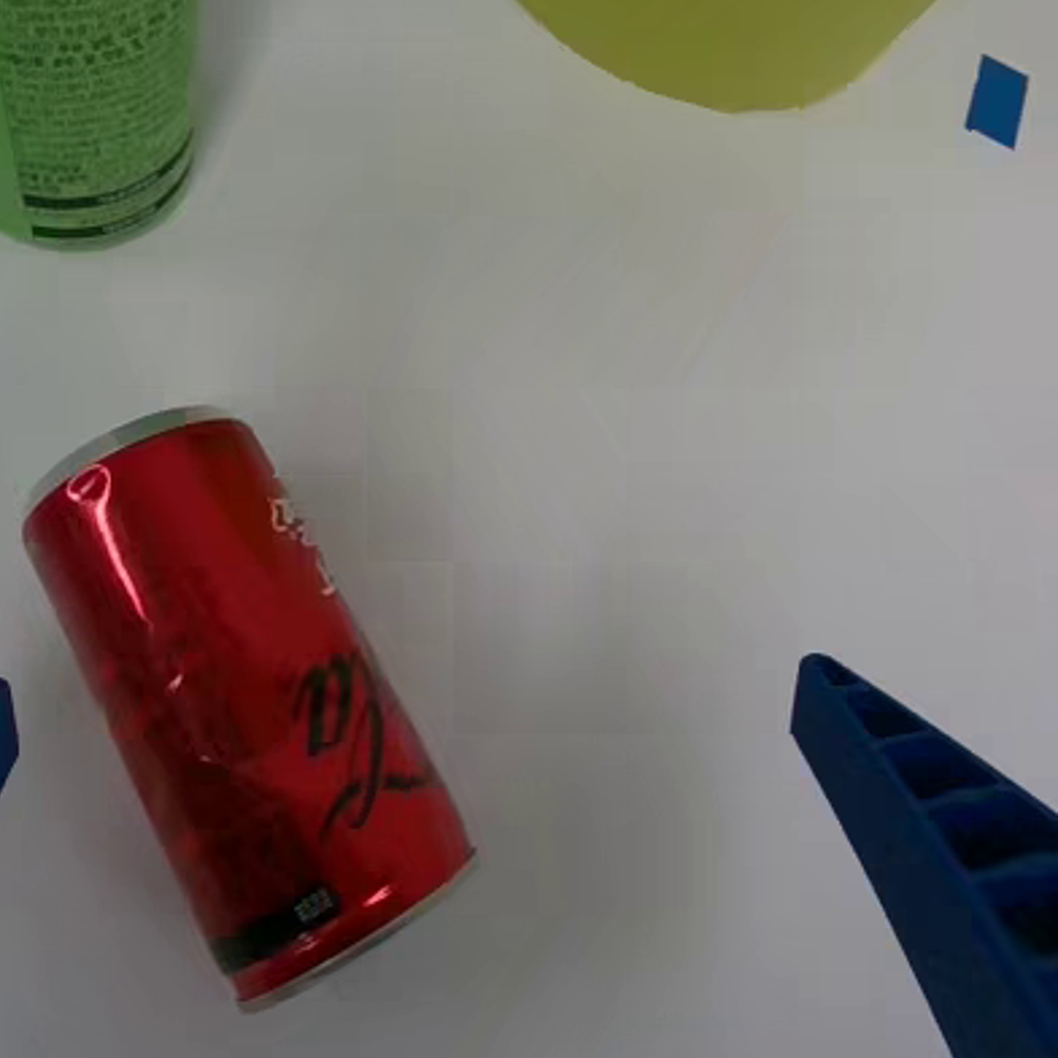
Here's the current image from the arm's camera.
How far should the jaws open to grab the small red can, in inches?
approx. 1.9in
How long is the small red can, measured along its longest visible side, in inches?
approx. 4.0in
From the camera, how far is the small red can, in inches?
approx. 7.4in
